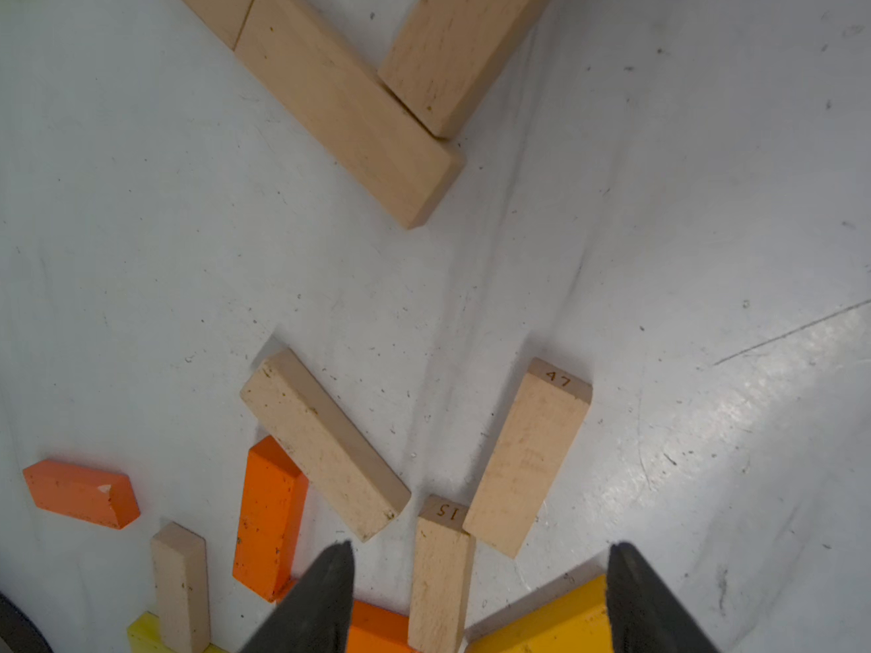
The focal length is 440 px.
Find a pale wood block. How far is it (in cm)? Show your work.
Pixel: (551, 398)
Edge pixels: (496, 444), (556, 473)
Apparent size = √((556 - 496)² + (473 - 444)²) = 67 px
Real size ≈ 2.4 cm
Distance from the camera = focal length × real size / apparent size = 440 × 2.4 / 67 = 15.8 cm
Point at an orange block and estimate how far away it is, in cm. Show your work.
Pixel: (76, 491)
Edge pixels: (76, 517), (86, 468)
Apparent size = √((86 - 76)² + (517 - 468)²) = 50 px
Real size ≈ 3.1 cm
Distance from the camera = focal length × real size / apparent size = 440 × 3.1 / 50 = 27.3 cm
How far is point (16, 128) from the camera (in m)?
0.24
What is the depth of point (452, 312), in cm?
17.7
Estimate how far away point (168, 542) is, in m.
0.27
